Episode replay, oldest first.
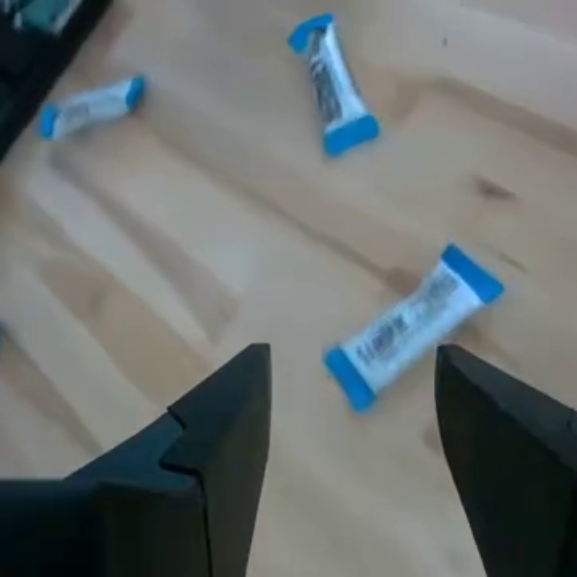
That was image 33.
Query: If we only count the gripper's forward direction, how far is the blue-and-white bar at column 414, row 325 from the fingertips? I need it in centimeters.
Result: 14.3
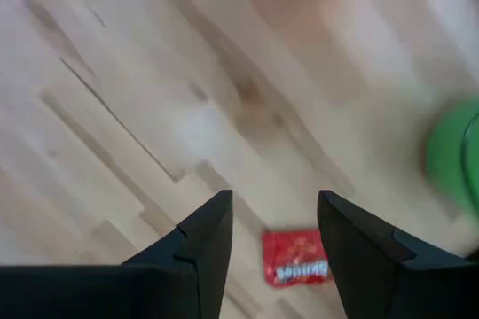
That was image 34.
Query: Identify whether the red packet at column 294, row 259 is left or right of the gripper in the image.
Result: right
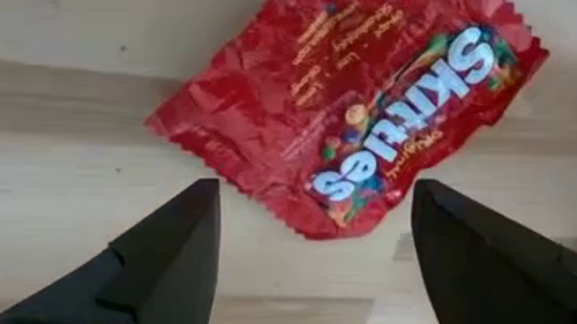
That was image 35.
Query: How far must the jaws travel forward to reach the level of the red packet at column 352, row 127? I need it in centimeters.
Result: 2.9
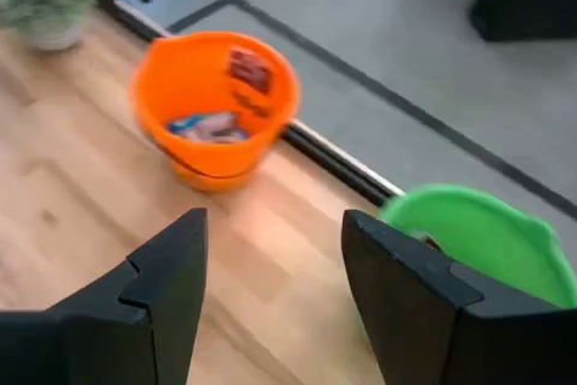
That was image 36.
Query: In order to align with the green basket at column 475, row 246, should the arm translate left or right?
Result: right
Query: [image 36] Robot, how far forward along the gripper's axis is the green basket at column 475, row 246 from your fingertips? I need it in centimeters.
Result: 21.4
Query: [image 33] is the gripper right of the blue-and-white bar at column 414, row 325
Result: No
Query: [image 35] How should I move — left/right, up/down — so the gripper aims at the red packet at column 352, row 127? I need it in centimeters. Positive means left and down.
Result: [-0.7, -0.7]
